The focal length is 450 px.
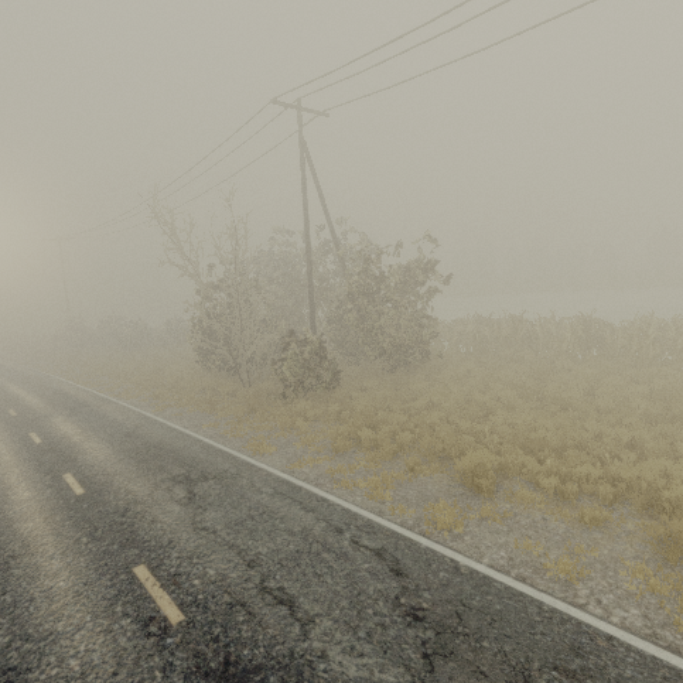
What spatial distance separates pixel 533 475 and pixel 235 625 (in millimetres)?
6179

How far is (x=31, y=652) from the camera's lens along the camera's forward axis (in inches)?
233

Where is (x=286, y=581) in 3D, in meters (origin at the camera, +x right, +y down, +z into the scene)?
(-0.82, 3.53, 6.77)

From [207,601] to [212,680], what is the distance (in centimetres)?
137

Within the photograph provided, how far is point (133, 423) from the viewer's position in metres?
16.1

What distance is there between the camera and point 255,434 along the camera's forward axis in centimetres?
1413

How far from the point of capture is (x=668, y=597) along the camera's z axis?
6.16m

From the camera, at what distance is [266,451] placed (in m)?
12.5

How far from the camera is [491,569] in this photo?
267 inches

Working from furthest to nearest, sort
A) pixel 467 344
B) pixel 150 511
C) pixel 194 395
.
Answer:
pixel 467 344, pixel 194 395, pixel 150 511

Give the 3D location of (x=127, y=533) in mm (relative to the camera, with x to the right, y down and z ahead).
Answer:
(-4033, 3616, 8519)

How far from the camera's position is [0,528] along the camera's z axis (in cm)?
932

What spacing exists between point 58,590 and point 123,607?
55.6 inches

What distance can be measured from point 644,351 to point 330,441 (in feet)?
37.1

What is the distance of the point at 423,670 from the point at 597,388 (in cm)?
1200

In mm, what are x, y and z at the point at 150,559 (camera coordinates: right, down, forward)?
(-3222, 3656, 7640)

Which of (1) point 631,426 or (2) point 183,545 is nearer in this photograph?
(2) point 183,545

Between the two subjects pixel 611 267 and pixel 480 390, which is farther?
pixel 611 267

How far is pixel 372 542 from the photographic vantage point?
7.64 metres

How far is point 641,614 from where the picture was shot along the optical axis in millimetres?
5911

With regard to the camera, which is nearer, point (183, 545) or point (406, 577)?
point (406, 577)

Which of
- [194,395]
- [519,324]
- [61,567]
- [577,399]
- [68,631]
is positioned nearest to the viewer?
[68,631]
